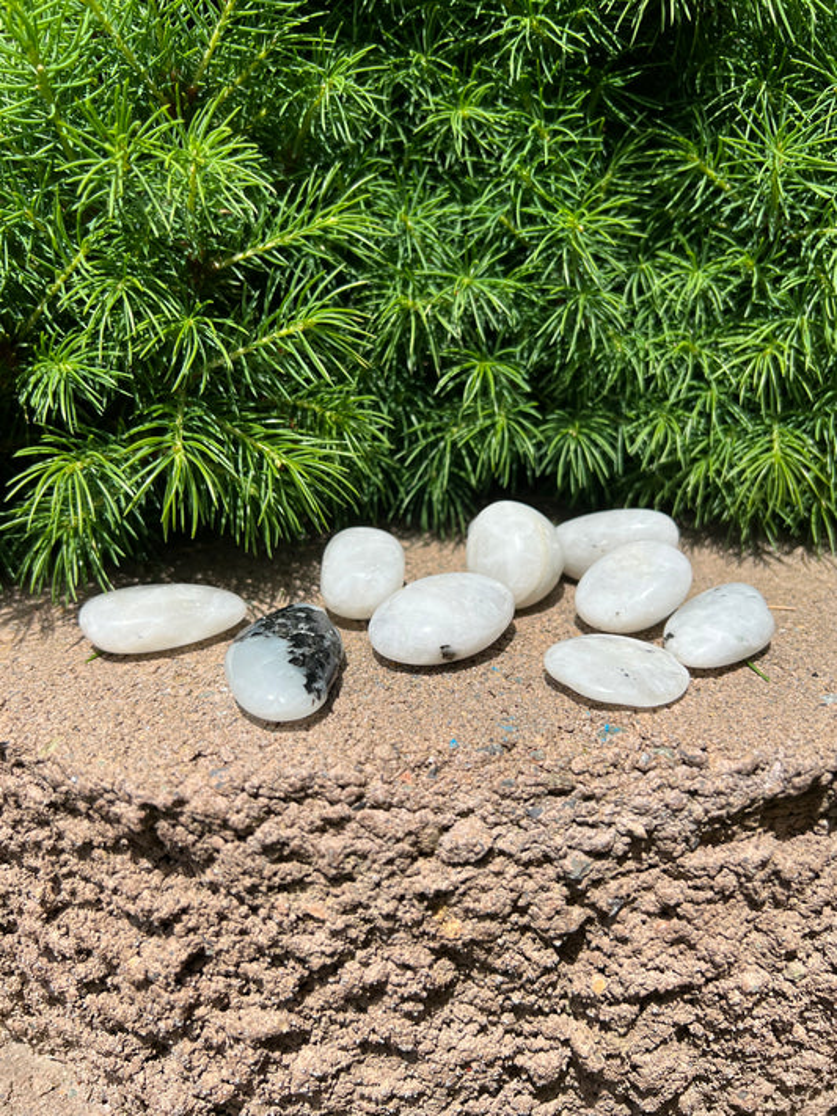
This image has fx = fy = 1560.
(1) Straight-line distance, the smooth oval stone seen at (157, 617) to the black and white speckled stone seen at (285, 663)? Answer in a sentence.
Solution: It's about 1.5 inches.
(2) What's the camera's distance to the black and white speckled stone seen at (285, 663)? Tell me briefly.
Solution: About 13.3 inches from the camera.
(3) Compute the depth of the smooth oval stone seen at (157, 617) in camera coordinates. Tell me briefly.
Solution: Somewhere near 14.0 inches.
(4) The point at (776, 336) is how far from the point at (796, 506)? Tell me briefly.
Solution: roughly 1.7 inches
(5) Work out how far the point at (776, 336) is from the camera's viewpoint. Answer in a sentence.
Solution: I'd estimate 15.2 inches.
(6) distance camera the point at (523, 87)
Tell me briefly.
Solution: About 14.8 inches.
